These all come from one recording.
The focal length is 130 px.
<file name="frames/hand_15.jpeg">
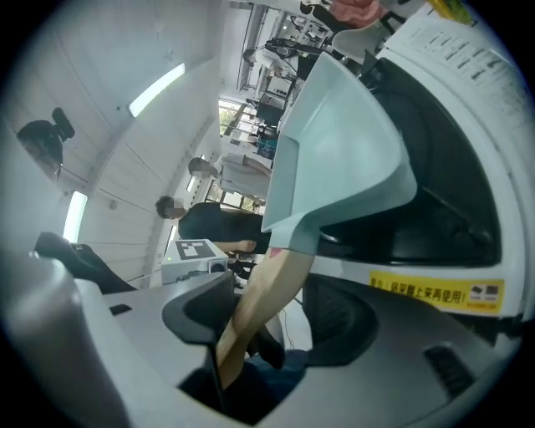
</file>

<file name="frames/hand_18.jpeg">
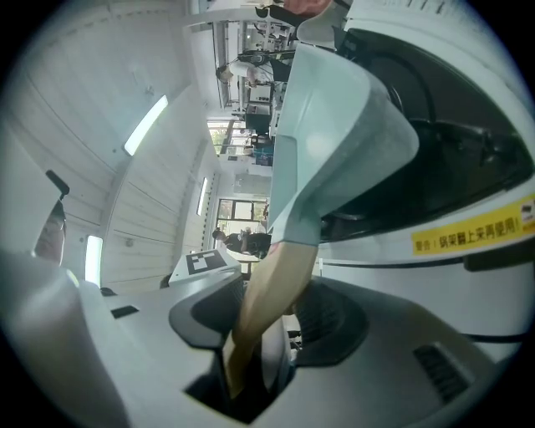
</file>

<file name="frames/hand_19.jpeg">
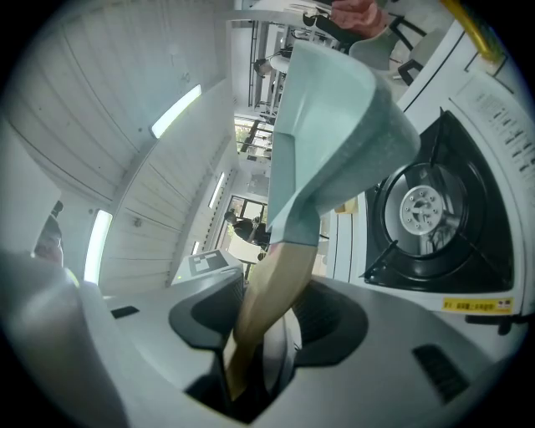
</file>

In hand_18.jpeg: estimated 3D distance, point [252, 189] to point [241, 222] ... 139 centimetres.
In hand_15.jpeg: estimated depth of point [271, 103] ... 179 centimetres.
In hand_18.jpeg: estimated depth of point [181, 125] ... 228 centimetres.
